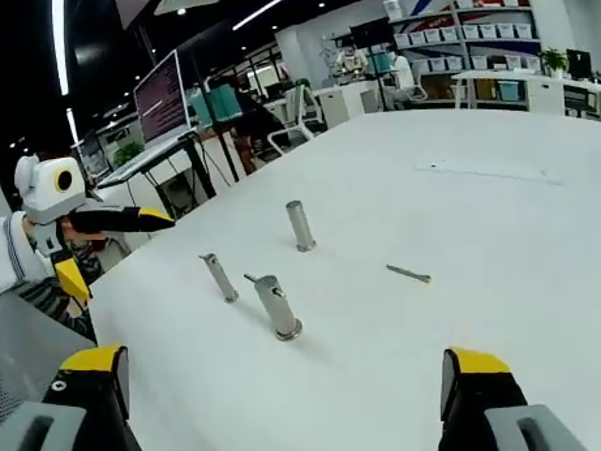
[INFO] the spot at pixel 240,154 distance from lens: 2.3 m
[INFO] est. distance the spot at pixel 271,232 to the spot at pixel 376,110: 3.8 m
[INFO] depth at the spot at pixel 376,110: 3.6 m
